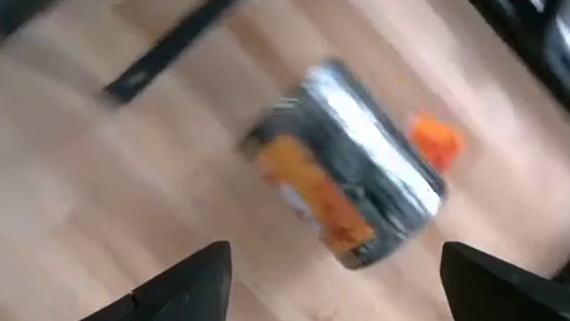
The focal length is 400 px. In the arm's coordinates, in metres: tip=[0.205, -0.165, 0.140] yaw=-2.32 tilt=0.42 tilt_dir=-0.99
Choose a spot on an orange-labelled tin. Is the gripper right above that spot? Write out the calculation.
Orange-labelled tin: at (345, 200)
Spot straight below the gripper: (298, 226)
Error right in the picture: about 0.015 m
Error up in the picture: about 0.016 m
Picture right, in the arm's axes = (cos(yaw), sin(yaw)) = (cos(-2.32), sin(-2.32)) = (-0.681, -0.732)
Picture up, in the arm's axes = (-sin(yaw), cos(yaw)) = (0.732, -0.681)
Move = error right * picture right + error up * picture up = 0.015 * (-0.681, -0.732) + 0.016 * (0.732, -0.681) = (0.001, -0.022) m
Target = tip + move = (0.205, -0.165) + (0.001, -0.022) = (0.206, -0.187) m
Length of the move = sqrt(0.001^2 + (-0.022)^2) = 0.022 m
Lined up (within 0.02 m)? 0.022 >= 0.02, so no
